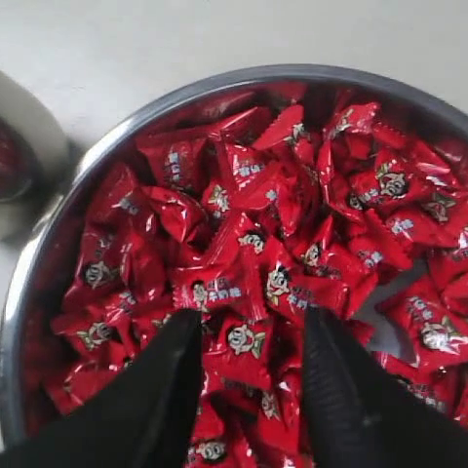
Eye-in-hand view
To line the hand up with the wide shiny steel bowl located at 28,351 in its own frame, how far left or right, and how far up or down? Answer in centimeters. Left: 9.1 centimeters, down: 5.0 centimeters.
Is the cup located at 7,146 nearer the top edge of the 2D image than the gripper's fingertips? Yes.
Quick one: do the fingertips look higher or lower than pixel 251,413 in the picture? Higher.
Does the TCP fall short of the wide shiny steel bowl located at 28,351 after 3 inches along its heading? No.
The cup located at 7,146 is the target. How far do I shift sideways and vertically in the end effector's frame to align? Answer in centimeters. Left: 9.7 centimeters, up: 3.0 centimeters.
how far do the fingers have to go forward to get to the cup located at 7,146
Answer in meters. 0.090 meters.
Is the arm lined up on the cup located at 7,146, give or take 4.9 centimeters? No.
